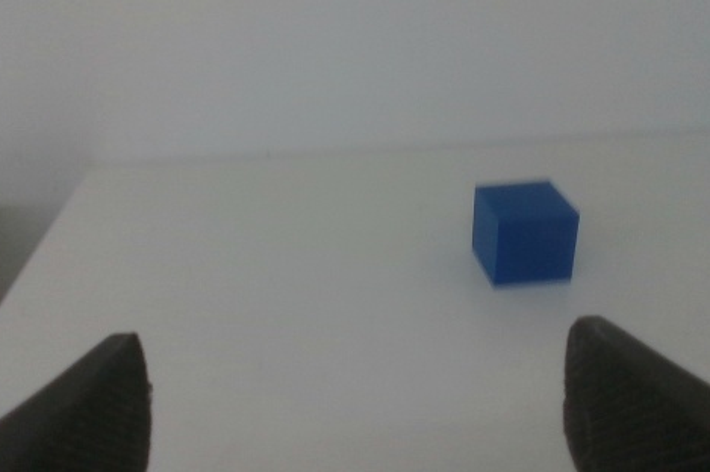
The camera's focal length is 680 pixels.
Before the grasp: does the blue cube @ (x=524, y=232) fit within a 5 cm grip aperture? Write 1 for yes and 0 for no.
0
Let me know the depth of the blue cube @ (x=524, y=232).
424 mm
